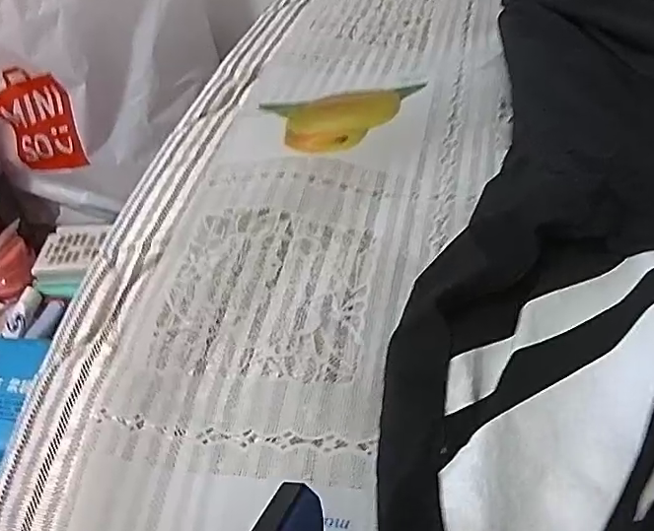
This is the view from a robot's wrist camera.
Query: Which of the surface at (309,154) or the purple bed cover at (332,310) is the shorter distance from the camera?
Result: not visible
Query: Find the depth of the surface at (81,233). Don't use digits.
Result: twenty inches
